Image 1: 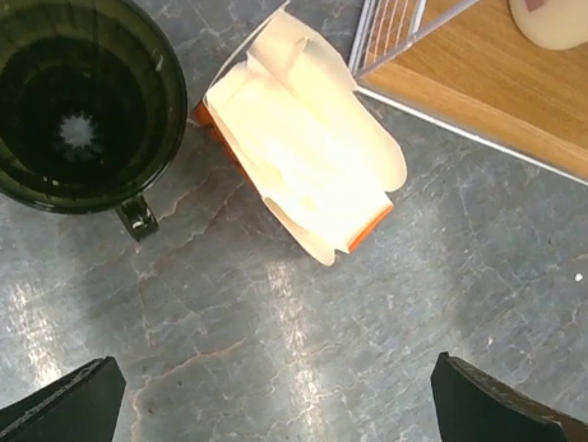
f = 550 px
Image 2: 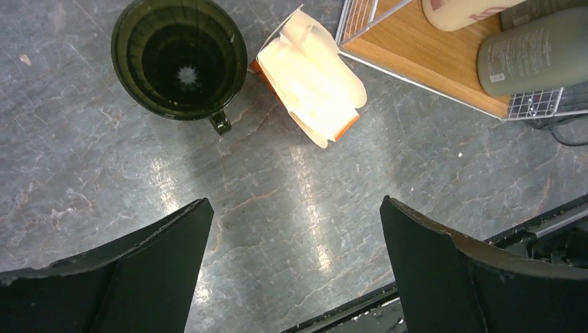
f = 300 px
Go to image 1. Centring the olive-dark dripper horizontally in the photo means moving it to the right.
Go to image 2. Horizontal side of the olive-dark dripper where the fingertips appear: right
